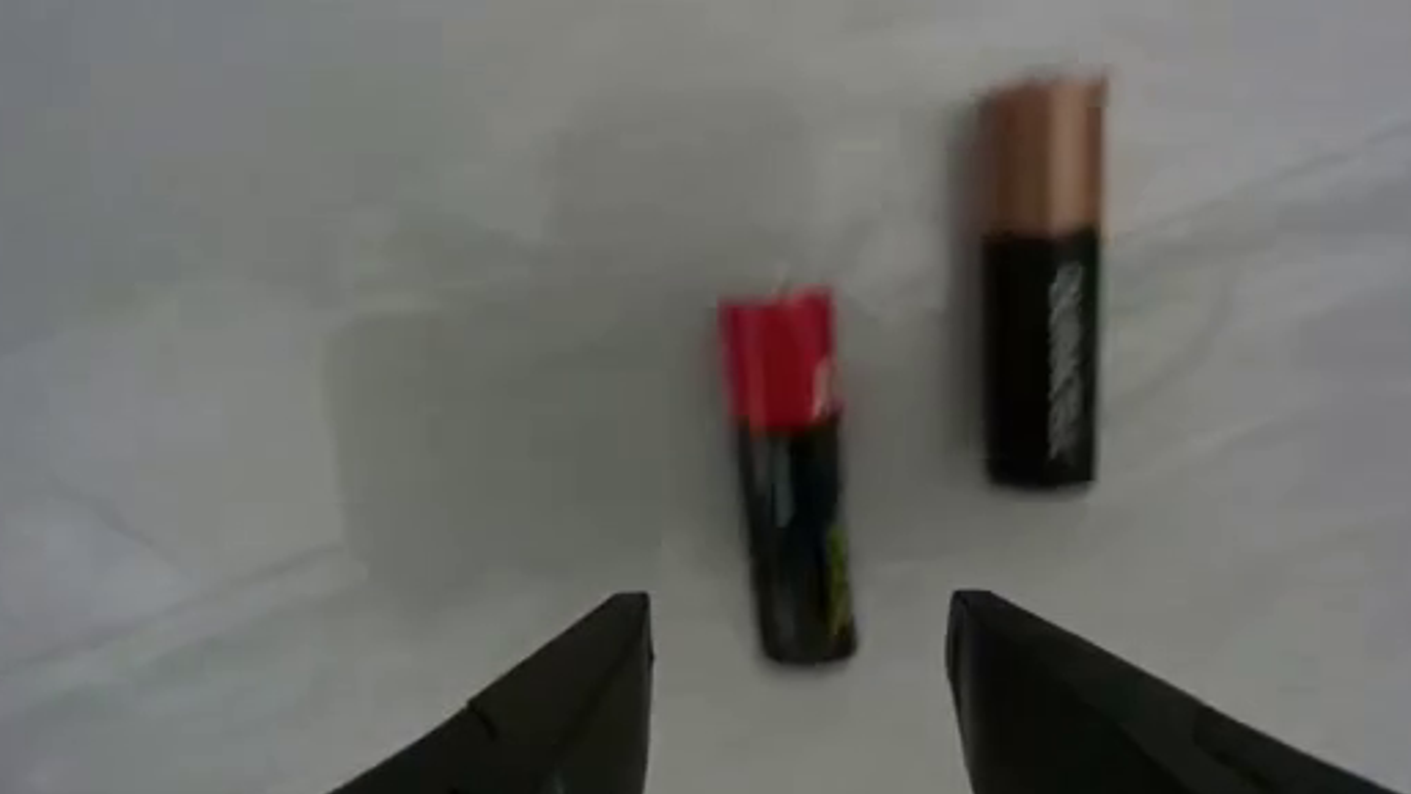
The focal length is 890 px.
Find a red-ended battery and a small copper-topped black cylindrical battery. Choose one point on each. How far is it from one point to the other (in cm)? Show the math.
Red-ended battery: at (775, 328), depth ≈ 11.4 cm
Small copper-topped black cylindrical battery: at (1039, 177), depth ≈ 11.1 cm
Offset in the image plane ≈ 3.8 cm
Depth offset = 11.4 - 11.1 = 0.3 cm
Distance = √(offset in the image plane² + depth offset²) = √(3.8² + 0.3²) = 3.8 cm
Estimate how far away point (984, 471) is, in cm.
12.5
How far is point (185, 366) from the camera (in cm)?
11.3
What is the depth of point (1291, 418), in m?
0.126
